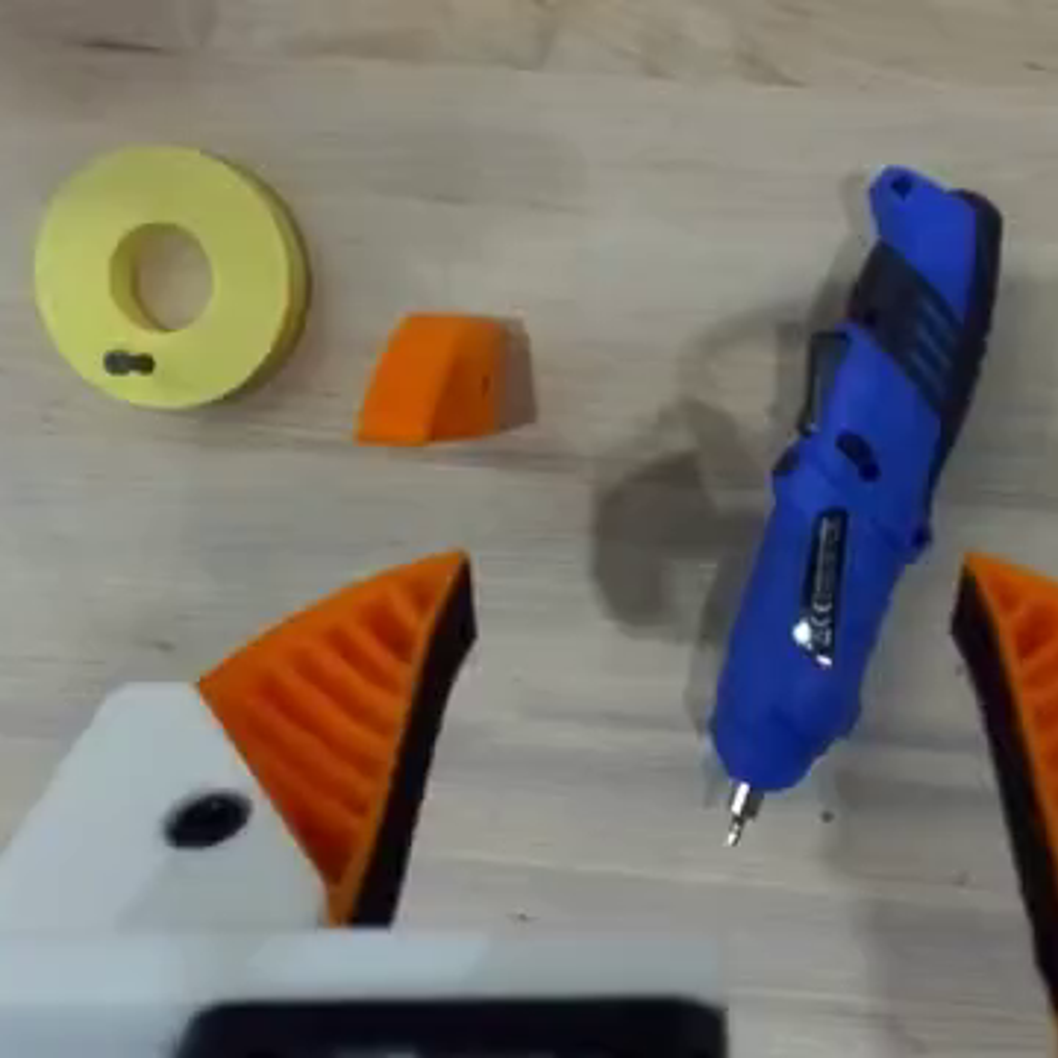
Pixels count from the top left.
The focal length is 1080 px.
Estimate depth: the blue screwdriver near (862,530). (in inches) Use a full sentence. The distance from the camera to the blue screwdriver near (862,530) is 13.4 inches.
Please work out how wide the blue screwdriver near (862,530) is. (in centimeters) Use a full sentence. A gripper closing on the blue screwdriver near (862,530) needs an opening of about 5.3 centimeters.
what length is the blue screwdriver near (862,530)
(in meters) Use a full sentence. Judging from the image, the blue screwdriver near (862,530) is about 0.226 meters long.
